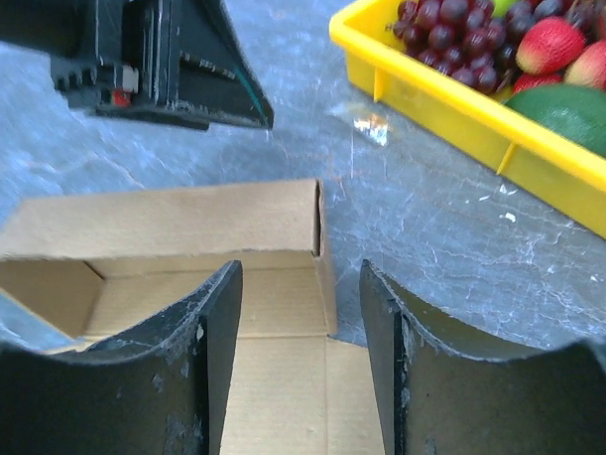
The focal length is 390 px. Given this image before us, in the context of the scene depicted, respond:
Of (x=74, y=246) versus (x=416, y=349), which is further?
(x=74, y=246)

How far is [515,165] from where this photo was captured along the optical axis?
27.6 centimetres

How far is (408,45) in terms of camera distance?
0.353m

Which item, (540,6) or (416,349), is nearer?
(416,349)

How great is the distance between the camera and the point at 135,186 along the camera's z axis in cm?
34.3

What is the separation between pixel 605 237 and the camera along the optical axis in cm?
26.0

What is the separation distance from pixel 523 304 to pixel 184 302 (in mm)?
228

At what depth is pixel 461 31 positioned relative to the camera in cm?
31.4

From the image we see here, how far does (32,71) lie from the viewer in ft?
1.514

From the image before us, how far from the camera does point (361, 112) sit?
337 mm

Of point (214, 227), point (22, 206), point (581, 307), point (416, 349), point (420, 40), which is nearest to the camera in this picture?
point (416, 349)

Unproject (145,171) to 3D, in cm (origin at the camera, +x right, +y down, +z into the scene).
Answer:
(-14.3, -5.1, 35.1)

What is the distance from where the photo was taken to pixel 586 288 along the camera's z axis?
248mm

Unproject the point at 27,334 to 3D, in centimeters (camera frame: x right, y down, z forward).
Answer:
(-20.2, 7.8, 28.2)

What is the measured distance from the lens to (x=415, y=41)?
1.136ft

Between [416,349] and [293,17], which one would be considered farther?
[293,17]

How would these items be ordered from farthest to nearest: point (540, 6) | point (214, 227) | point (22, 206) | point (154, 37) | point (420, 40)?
1. point (420, 40)
2. point (540, 6)
3. point (22, 206)
4. point (214, 227)
5. point (154, 37)

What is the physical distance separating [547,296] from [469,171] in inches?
4.32

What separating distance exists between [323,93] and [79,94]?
234 mm

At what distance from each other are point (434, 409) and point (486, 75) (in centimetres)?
30.6

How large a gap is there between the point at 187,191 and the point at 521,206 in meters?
0.237

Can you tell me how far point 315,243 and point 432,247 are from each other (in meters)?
0.130

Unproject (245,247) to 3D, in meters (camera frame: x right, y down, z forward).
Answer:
(-0.027, 0.010, 0.183)
